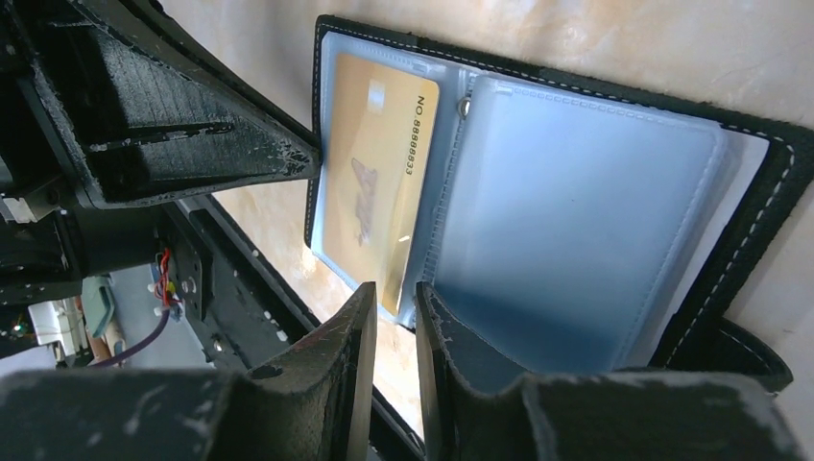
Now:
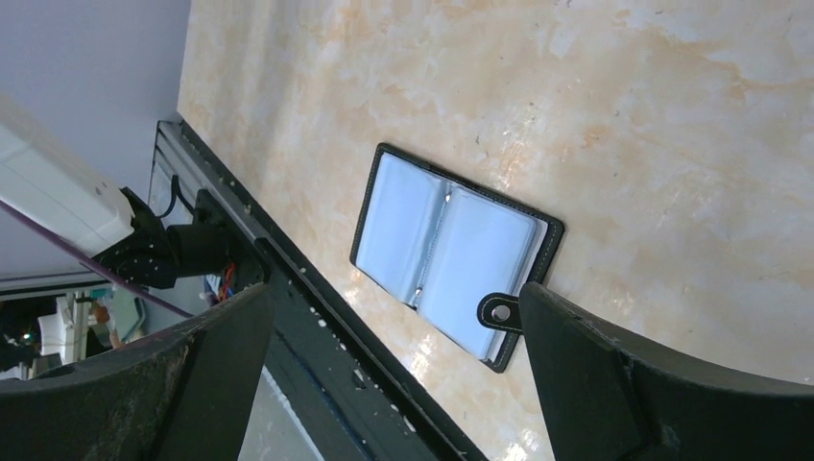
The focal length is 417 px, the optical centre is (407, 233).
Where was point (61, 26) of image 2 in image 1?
out of view
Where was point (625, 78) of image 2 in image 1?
out of view
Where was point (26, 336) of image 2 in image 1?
[17, 328]
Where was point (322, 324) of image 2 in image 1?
[281, 337]
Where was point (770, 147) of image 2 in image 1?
out of view
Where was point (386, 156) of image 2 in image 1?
[332, 36]
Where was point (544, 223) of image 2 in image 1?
[751, 138]
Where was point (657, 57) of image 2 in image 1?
out of view
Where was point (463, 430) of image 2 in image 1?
out of view
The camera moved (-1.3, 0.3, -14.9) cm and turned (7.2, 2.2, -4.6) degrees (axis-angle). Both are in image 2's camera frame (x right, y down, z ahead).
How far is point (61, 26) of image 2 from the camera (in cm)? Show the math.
In image 1: out of view, so can't triangulate
Estimated depth ≈ 53.6 cm
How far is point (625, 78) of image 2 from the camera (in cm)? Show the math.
In image 1: out of view, so can't triangulate
Estimated depth ≈ 20.4 cm
